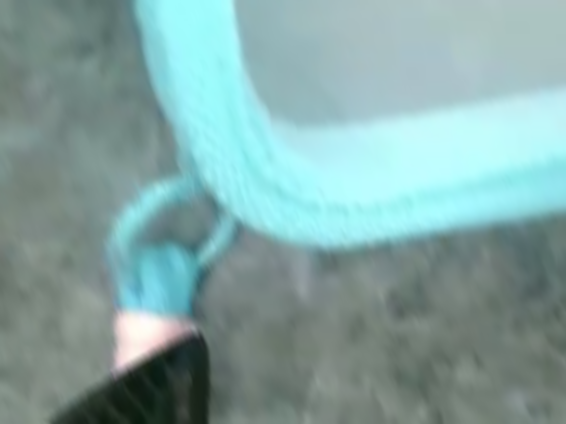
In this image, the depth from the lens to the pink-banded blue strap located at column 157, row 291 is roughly 123 mm.
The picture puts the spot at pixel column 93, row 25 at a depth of 115 mm.
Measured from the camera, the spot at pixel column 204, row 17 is 108 mm away.
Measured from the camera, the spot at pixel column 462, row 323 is 129 mm away.
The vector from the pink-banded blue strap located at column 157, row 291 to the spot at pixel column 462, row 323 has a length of 53 mm.
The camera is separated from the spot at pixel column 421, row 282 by 127 mm.
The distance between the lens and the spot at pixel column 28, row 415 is 129 mm.
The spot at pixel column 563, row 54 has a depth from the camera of 120 mm.
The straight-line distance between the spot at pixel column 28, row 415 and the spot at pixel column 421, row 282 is 73 mm.
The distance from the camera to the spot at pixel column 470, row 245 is 126 mm.
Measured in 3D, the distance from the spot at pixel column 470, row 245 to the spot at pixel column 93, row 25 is 71 mm.
